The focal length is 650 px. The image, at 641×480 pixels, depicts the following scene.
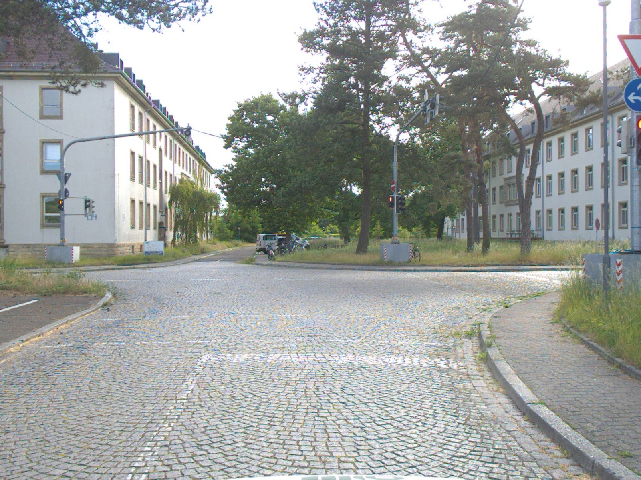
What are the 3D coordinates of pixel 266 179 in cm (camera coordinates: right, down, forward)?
(-424, -449, 5048)

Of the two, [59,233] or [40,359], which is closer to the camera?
[40,359]

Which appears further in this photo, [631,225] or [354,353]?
[631,225]

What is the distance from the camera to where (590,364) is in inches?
293

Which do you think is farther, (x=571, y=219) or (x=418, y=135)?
(x=571, y=219)

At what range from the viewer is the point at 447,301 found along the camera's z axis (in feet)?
50.6

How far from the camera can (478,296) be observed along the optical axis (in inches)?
676

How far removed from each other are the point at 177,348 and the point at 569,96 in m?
26.5

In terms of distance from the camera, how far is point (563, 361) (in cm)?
767

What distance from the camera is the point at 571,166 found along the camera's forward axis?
210 feet

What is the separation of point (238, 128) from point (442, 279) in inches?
1286

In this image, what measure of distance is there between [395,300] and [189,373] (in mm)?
8909

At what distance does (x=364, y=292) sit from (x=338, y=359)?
9.80 m

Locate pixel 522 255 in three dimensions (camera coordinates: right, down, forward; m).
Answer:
(10.27, 0.73, 32.93)

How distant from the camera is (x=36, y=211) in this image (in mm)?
43365

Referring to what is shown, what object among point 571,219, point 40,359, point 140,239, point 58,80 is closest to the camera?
point 40,359

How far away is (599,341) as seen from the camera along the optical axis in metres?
8.51

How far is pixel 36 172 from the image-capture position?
142 feet

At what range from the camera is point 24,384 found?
6850 mm

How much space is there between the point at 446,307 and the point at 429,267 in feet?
57.1

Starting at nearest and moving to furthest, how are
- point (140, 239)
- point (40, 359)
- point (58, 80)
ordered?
point (40, 359) < point (58, 80) < point (140, 239)

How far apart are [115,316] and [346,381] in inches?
290

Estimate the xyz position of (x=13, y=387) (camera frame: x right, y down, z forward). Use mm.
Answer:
(-3220, 1479, 6788)
